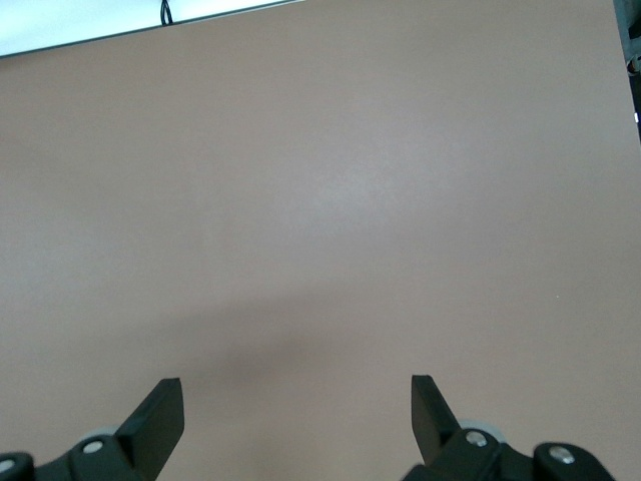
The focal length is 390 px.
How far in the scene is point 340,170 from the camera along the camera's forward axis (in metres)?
0.648

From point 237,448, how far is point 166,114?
1.890 feet

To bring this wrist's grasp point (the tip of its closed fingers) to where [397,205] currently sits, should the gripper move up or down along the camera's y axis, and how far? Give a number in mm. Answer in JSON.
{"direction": "up", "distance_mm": 120}

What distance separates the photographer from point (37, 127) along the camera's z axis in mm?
631

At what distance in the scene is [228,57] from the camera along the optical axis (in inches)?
25.05

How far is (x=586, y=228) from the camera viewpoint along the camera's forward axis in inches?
26.03

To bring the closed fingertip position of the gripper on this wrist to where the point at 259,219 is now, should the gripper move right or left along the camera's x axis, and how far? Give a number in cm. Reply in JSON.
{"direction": "left", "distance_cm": 9.5}

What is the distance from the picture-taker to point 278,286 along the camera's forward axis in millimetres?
653

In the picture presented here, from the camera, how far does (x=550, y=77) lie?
2.134 feet

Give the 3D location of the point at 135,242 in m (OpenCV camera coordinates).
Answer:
(-0.312, 0.000, 0.643)

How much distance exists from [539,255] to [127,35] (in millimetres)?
781

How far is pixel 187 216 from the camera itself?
0.644 m

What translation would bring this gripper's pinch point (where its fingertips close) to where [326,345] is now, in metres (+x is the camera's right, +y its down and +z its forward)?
(0.016, 0.115, 0.495)

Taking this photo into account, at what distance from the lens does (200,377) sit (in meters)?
0.654

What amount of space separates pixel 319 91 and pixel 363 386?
0.503m

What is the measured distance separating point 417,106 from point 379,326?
375mm

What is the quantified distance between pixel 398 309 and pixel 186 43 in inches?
22.24

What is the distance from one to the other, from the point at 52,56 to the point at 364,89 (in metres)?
0.513

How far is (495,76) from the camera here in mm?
648

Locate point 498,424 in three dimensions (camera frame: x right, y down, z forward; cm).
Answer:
(30.6, 31.8, 67.0)

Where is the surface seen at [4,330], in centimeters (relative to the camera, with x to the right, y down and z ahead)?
(-53.0, 14.7, 63.9)

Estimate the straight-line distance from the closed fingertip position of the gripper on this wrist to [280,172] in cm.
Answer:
51.6
